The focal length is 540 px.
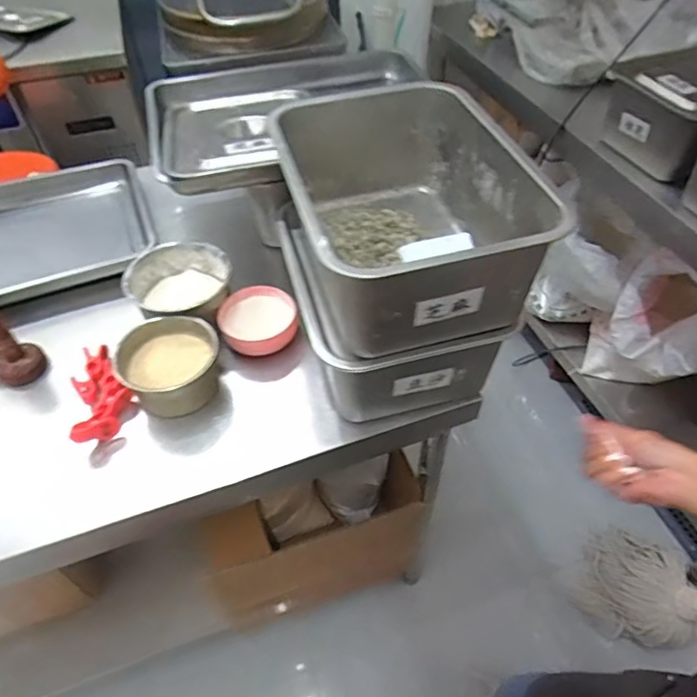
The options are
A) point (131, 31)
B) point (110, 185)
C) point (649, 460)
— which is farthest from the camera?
point (131, 31)

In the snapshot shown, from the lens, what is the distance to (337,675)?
1.383 meters

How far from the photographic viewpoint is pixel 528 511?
5.121 feet

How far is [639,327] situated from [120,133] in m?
1.649

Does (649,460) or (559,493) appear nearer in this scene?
(649,460)

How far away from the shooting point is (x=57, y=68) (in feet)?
5.030

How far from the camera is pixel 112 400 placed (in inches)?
28.59

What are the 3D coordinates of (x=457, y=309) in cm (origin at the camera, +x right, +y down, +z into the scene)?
(11.7, -4.1, 57.7)

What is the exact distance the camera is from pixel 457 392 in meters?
0.730

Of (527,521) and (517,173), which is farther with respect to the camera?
(527,521)

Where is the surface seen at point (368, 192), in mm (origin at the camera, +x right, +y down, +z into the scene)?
(30, -236, 819)

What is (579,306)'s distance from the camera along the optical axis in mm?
1612

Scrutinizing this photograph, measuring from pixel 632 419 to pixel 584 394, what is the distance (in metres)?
0.155

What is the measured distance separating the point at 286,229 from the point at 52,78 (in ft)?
4.131

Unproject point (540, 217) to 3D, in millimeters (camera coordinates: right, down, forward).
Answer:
(210, -143, 592)

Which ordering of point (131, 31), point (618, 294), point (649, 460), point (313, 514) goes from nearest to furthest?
point (649, 460) < point (313, 514) < point (618, 294) < point (131, 31)

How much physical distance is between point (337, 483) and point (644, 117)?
1.021 m

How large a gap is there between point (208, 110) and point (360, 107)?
38.1 centimetres

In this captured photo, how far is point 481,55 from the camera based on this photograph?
1.509 m

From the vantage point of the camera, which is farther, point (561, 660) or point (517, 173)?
point (561, 660)

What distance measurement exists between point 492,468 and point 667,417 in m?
0.540

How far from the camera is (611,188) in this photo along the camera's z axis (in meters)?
1.240

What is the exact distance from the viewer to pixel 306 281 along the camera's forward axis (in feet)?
2.253
